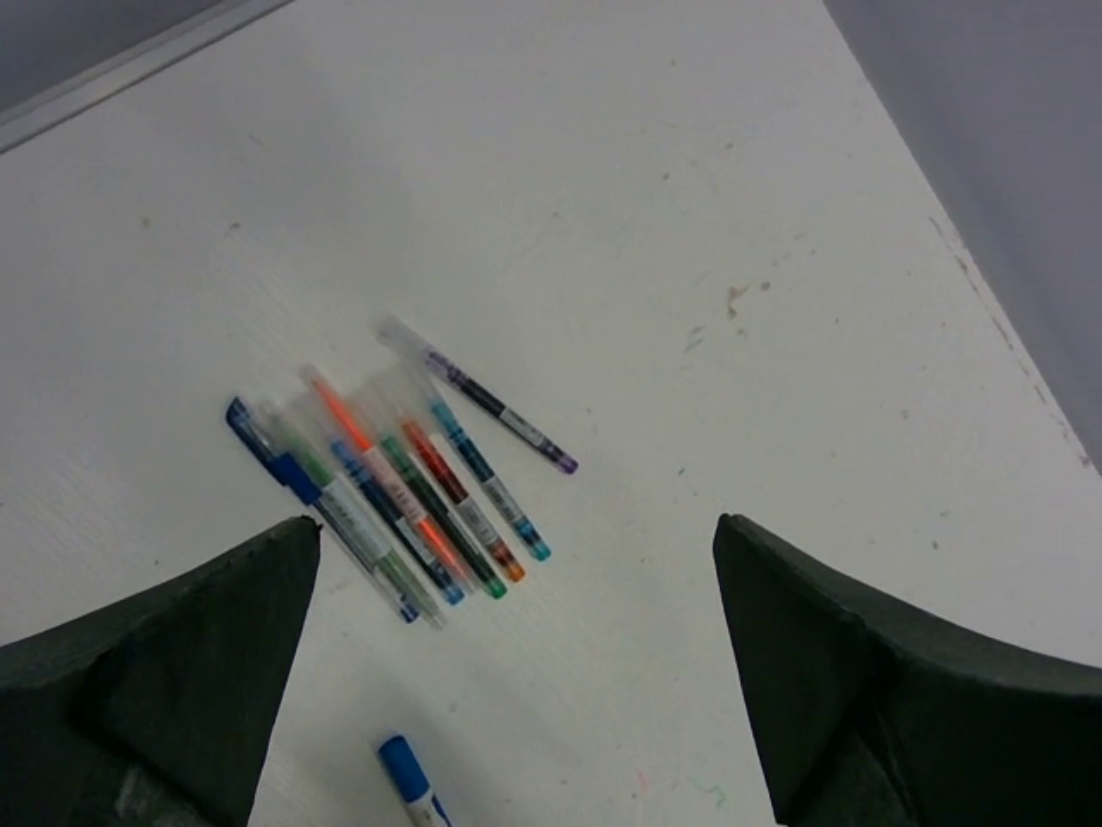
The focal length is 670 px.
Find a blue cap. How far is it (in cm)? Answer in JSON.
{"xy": [396, 753], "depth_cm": 36.0}
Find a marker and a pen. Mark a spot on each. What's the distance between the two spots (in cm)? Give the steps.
Marker: pixel (400, 336), depth ~ 37.8 cm
Pen: pixel (469, 452), depth ~ 38.5 cm
Gap in the image plane ~ 7.5 cm
Depth gap = 38.5 - 37.8 = 0.7 cm
Total distance = sqrt(gap in the image plane**2 + depth gap**2) = sqrt(7.5**2 + 0.7**2) = 7.5 cm
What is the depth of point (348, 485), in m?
0.36
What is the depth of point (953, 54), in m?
0.52
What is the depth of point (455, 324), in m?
0.39
